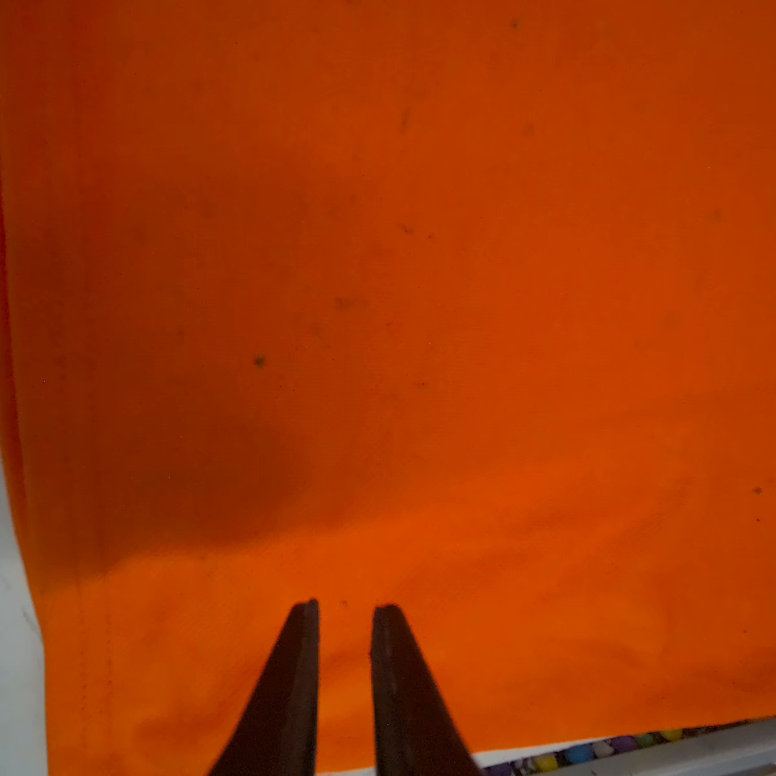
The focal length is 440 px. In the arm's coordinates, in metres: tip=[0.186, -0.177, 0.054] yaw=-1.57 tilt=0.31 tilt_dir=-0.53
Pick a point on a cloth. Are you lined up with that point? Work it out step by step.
Cloth: at (485, 313)
Going straight down, the gripper lands at: (333, 537)
Offset right in the picture ≈ 0.043 m
Offset up in the picture ≈ 0.062 m
Picture right, in the arm's axes = (cos(yaw), sin(yaw)) = (cos(-1.57), sin(-1.57)) = (0.001, -1.000)
Picture up, in the arm's axes = (-sin(yaw), cos(yaw)) = (1.000, 0.001)
Move = offset right * picture right + offset up * picture up = 0.043 * (0.001, -1.000) + 0.062 * (1.000, 0.001) = (0.062, -0.043) m
Goal = tip + move = (0.186, -0.177) + (0.062, -0.043) = (0.248, -0.220) m
Length of the move = sqrt(0.062^2 + (-0.043)^2) = 0.075 m
Lined up (within 0.02 m)? 0.075 >= 0.02, so no
